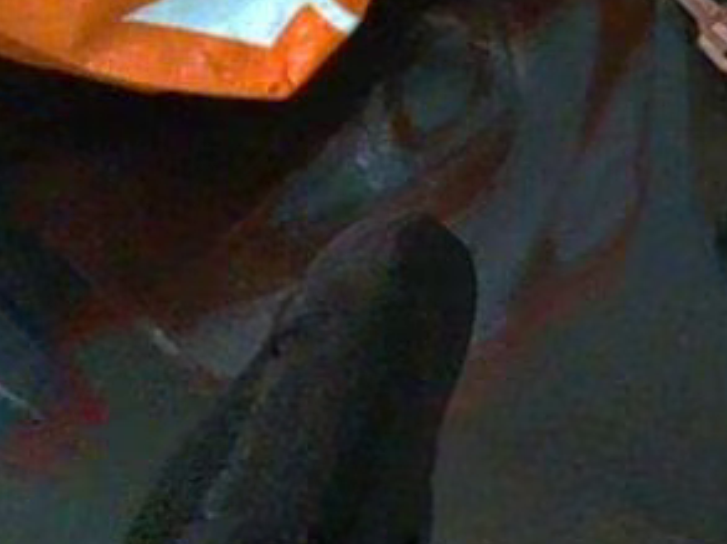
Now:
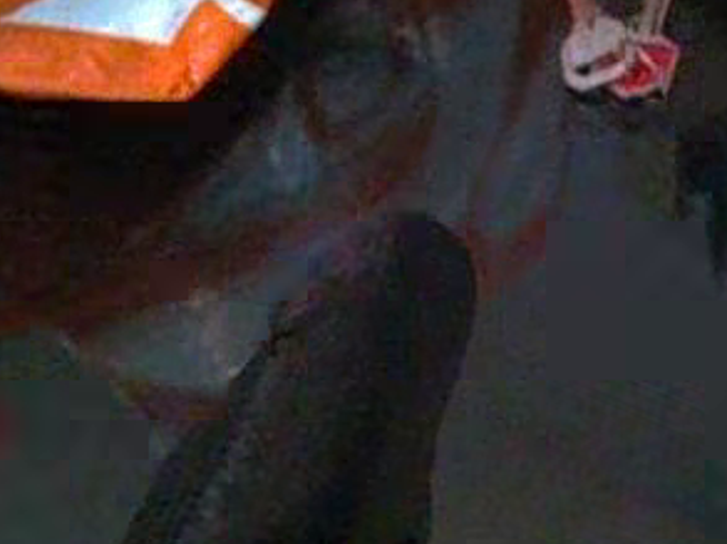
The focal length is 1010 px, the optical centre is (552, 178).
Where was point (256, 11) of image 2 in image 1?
[352, 18]
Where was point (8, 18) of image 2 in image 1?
[131, 17]
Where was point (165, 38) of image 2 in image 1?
[267, 40]
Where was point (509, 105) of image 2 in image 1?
[587, 115]
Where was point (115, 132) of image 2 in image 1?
[218, 132]
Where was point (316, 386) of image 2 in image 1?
on the gripper
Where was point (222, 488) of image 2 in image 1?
on the gripper
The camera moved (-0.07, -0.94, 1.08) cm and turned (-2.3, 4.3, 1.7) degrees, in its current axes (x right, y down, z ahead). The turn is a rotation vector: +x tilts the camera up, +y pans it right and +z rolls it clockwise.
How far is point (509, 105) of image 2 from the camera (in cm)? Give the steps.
In image 1: (587, 115)
Lens distortion: small
With the camera's turn undone = (587, 115) rotated by (2.3, -4.3, -1.7) degrees = (509, 74)
Disparity in y = 74 - 105 = -31 px
Pixels from centre = 74 - 178 = -104 px
Depth = (focal length * move down - pixels from centre * move ahead) / disparity = (1010 * (-0.94) - (-104) * 1.08) / (-31) = (-949.4 - (-112.32)) / (-31) = -837.08 / (-31) = 27.0 cm
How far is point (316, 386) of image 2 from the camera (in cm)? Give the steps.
In image 1: it moves with the camera, so can't triangulate
Estimated depth: about 7.0 cm
